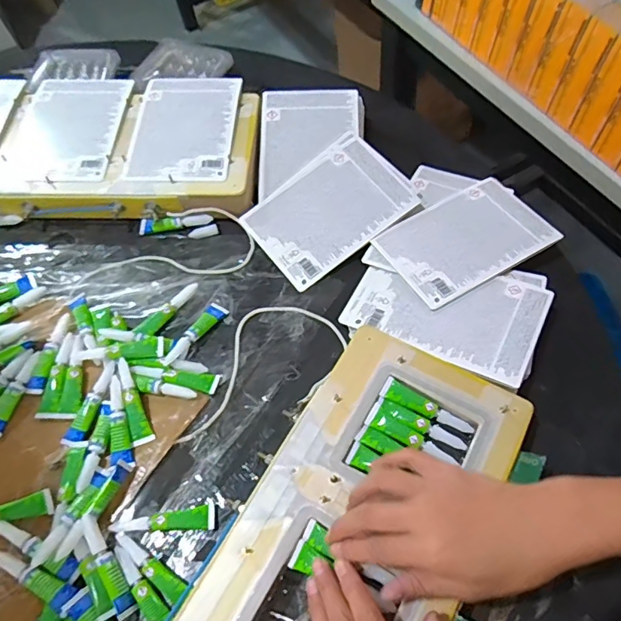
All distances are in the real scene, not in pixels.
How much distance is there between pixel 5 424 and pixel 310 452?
0.899 feet

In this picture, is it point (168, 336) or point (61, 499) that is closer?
point (61, 499)

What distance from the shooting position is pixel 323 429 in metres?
0.396

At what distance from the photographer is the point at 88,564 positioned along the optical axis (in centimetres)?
37.2

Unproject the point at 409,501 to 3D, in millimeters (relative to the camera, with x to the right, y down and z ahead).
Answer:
(65, 126, 307)

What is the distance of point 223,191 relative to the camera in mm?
543

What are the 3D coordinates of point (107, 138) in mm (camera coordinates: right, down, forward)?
(-228, -193, 589)

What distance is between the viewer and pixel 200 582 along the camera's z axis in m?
0.345

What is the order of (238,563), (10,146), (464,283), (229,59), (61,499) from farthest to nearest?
(229,59), (10,146), (464,283), (61,499), (238,563)

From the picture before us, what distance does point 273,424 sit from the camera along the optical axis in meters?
0.440

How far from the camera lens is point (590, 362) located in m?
0.423

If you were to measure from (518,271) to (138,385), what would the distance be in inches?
15.15

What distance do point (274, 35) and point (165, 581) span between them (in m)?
2.218

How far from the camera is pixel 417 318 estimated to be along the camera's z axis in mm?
459

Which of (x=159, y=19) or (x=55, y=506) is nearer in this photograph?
(x=55, y=506)

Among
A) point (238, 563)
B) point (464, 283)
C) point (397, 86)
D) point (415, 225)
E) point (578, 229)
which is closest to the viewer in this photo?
point (238, 563)

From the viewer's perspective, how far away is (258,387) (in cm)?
46.0

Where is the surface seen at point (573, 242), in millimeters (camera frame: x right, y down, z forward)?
(693, -177, 1241)

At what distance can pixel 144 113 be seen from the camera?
1.982 ft

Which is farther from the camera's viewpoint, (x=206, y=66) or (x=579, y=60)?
(x=206, y=66)

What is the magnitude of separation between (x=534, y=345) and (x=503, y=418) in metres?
0.080

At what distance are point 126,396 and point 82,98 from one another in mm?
397

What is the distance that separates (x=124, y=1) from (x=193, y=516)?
244.0cm
